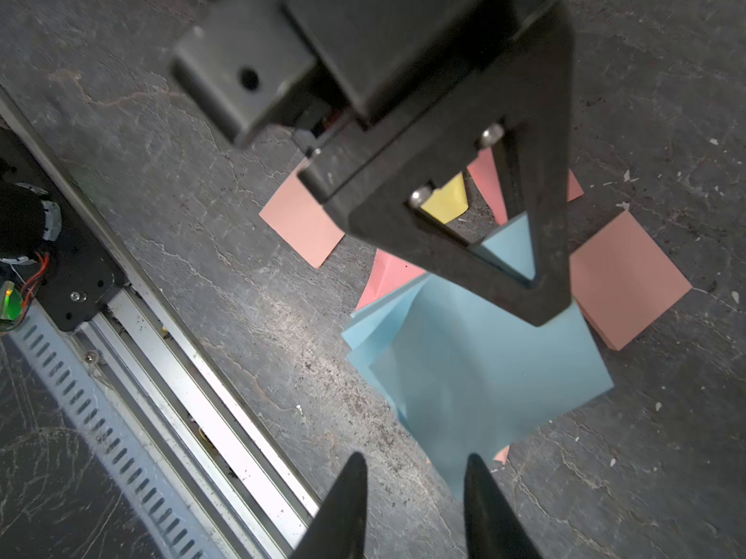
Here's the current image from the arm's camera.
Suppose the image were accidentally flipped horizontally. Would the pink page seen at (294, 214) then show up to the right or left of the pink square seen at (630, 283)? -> Right
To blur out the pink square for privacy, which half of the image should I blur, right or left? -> Right
